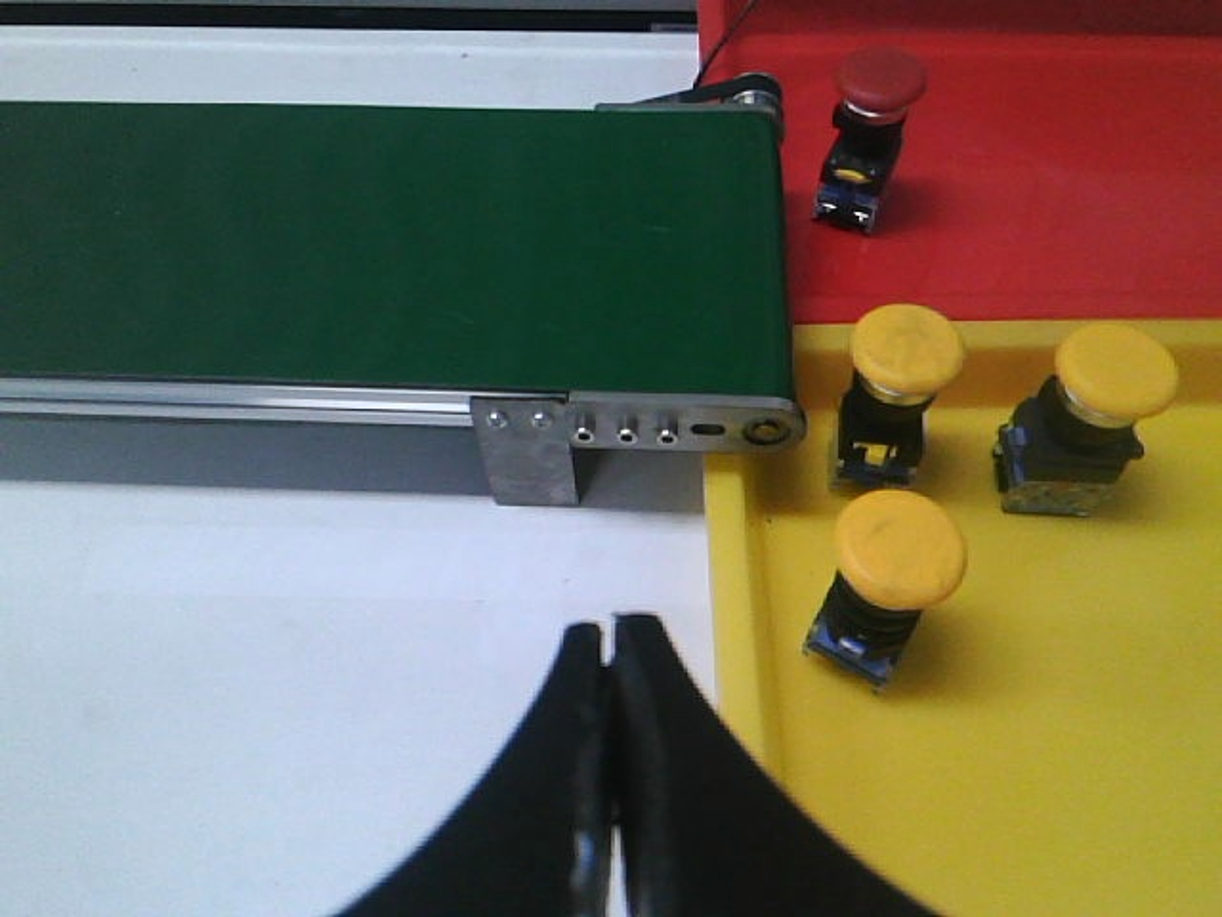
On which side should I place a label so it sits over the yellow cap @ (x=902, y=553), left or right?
Right.
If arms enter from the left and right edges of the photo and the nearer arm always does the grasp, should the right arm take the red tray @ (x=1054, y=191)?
Yes.
